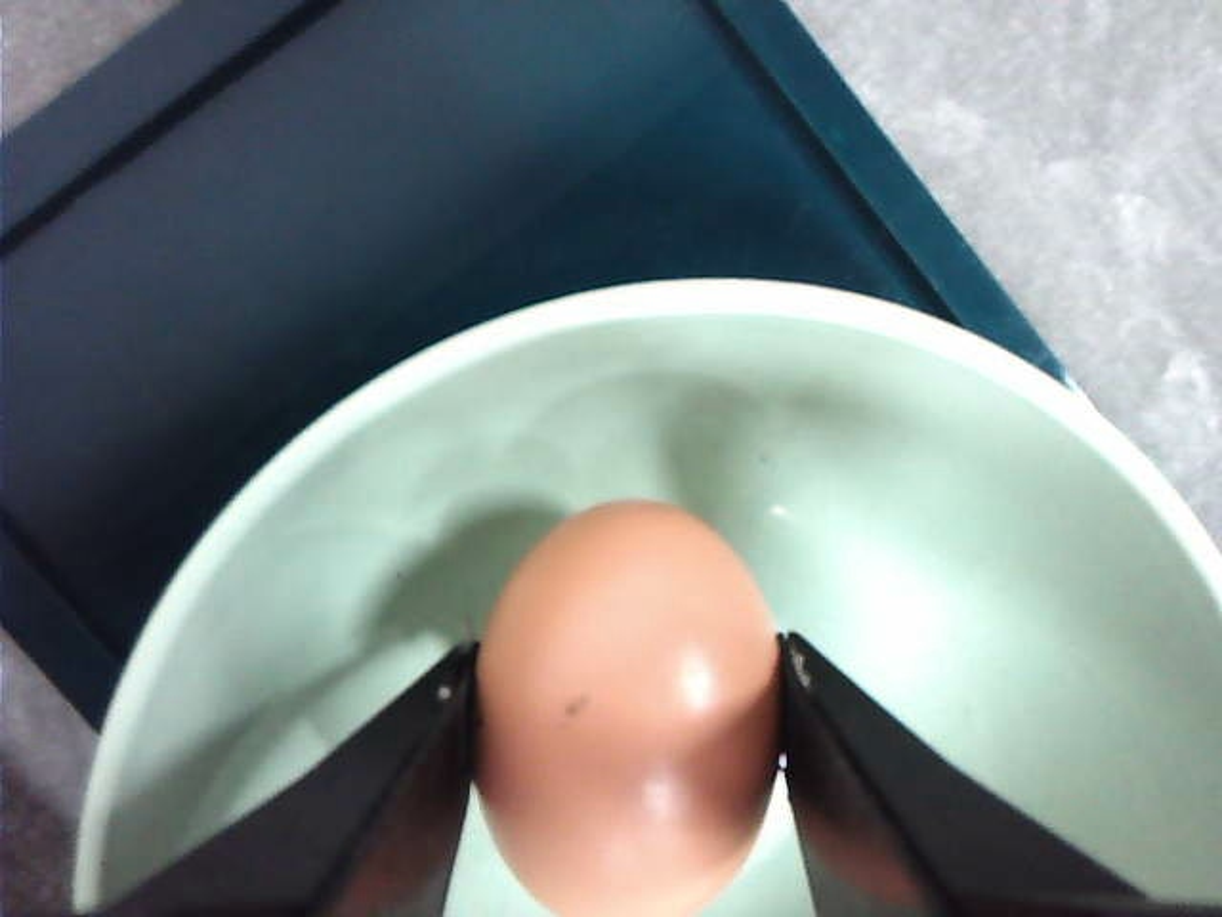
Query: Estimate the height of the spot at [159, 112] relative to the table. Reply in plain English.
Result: It's 0.000m up.
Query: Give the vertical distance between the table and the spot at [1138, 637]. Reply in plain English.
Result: Its height is 0.050m.
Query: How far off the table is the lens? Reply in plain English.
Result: It's 0.152m up.
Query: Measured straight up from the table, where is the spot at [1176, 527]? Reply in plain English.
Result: It's 0.061m up.
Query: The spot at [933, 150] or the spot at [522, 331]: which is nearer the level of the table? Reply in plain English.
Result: It's the spot at [933, 150].
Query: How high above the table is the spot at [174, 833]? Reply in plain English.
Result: Its height is 0.049m.
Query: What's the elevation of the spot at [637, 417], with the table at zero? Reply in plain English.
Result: It's 0.017m up.
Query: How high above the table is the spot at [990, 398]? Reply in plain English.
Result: Its height is 0.057m.
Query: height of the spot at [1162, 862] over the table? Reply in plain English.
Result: Its height is 0.051m.
